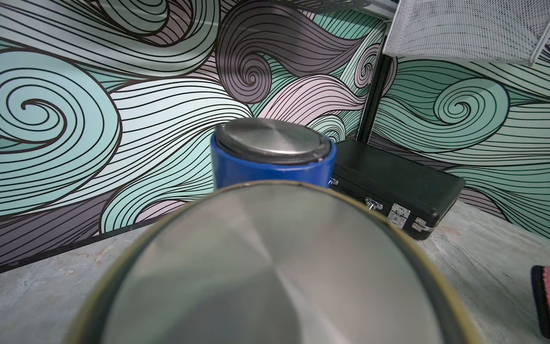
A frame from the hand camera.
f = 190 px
Estimate how much forward motion is left before the fingertips draw level with the dark lid at <258, 140>. In centimetres, please. Reply in plain English.

Along the tool axis, the dark lid at <258, 140> sits beyond the tool tip by 2.2 centimetres.

How far is the dark lid at <258, 140> displaced sideways from the gripper fingers, in centimetres? Reply in plain English.

Compared with the fingertips, the dark lid at <258, 140> sits off to the side by 0.6 centimetres to the left.

What's the vertical misalignment between the gripper heading and the dark lid at <258, 140>, seen in the wrist cam, in centimetres? Reply in plain English.

In the end effector frame, the vertical misalignment between the approach axis and the dark lid at <258, 140> is 6.2 centimetres up.

